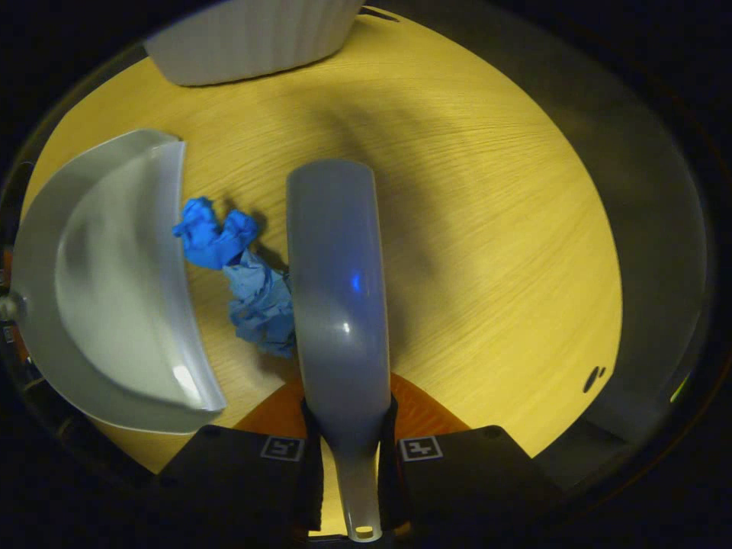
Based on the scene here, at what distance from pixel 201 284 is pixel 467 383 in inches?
8.32

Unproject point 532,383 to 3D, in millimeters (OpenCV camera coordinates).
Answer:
(186, 131, 195)

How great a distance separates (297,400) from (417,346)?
9.1cm

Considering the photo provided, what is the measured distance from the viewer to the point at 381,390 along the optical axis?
92 mm

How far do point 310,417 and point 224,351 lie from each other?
7.8 cm

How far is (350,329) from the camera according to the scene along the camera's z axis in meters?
0.086

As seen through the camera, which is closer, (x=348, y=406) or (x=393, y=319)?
(x=348, y=406)

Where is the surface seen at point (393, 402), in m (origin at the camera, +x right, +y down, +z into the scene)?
(0.014, 0.068, 0.100)

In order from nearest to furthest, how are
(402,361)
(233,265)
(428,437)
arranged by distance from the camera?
1. (428,437)
2. (233,265)
3. (402,361)

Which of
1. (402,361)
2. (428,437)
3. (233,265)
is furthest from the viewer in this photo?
(402,361)

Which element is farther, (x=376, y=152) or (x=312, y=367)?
(x=376, y=152)

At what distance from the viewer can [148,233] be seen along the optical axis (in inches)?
4.37

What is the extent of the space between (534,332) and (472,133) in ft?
0.722

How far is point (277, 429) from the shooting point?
73mm

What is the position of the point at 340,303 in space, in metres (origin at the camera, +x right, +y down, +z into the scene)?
(-0.009, 0.012, 0.086)

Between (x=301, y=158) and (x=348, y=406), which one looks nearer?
(x=348, y=406)

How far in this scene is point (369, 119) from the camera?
0.154 metres

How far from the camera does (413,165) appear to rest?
0.161 m

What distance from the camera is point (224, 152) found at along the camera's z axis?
128 mm

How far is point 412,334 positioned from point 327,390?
8.6 centimetres

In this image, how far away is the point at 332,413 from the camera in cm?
8.6

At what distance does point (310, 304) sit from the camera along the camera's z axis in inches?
3.44

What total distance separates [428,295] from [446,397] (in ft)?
0.319
